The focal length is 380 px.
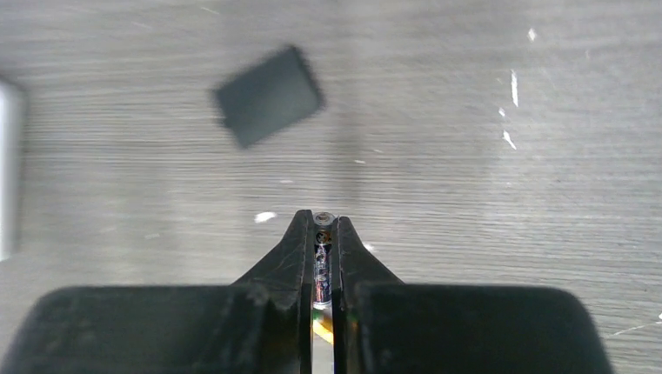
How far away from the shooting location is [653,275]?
0.193 m

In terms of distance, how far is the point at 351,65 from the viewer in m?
0.198

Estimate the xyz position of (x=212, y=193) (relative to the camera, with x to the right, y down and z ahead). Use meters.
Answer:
(-0.074, 0.004, 0.234)

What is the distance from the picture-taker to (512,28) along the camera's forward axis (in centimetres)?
17.8

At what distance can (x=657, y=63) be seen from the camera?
170 millimetres

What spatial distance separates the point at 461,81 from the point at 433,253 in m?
0.095

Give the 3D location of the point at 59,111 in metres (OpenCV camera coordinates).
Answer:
(-0.177, -0.049, 0.242)

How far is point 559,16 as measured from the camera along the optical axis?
0.173 m

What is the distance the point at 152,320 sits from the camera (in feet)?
0.106

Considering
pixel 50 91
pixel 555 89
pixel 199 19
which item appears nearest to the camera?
pixel 555 89

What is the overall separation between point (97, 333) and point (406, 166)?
18.6cm

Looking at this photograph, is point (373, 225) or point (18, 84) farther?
point (18, 84)

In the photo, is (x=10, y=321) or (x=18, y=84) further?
(x=10, y=321)

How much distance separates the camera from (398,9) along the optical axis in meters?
0.186

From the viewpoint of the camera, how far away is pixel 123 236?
0.843 feet

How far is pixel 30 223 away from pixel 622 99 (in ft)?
1.232

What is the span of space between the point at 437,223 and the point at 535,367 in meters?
0.185

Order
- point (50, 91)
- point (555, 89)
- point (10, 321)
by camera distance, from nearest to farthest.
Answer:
point (555, 89)
point (50, 91)
point (10, 321)

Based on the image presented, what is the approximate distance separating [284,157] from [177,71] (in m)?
0.080

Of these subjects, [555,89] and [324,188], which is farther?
[324,188]

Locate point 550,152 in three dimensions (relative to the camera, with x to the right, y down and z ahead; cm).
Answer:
(11.1, -1.7, 18.9)

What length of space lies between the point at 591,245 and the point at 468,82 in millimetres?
108

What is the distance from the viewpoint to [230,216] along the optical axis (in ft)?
0.774
